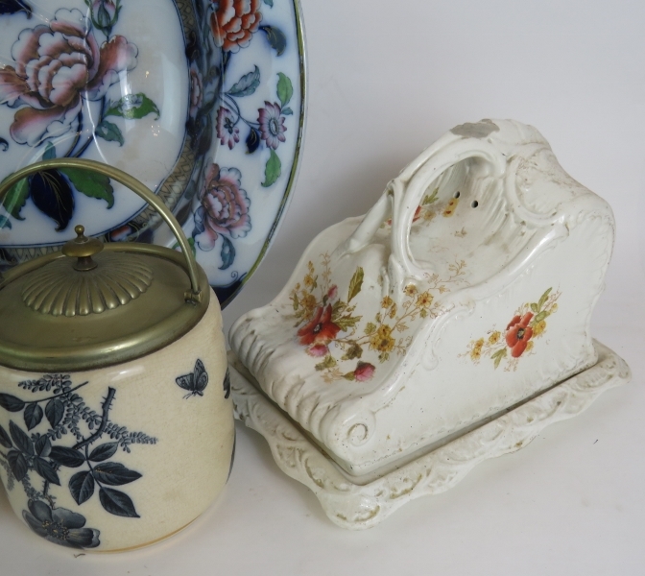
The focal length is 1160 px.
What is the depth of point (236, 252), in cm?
77.3
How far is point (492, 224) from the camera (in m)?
0.70
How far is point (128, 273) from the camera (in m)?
0.62
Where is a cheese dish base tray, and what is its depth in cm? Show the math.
Pixel: (424, 467)
Opposite edges: (277, 464), (629, 377)
Size in pixels = sqrt((629 - 277)^2 + (464 - 377)^2) = 363 px
Physical size: about 21.5 cm
Distance = focal length * physical size / size in pixels = 1160 * 21.5 / 363 = 68.7 cm
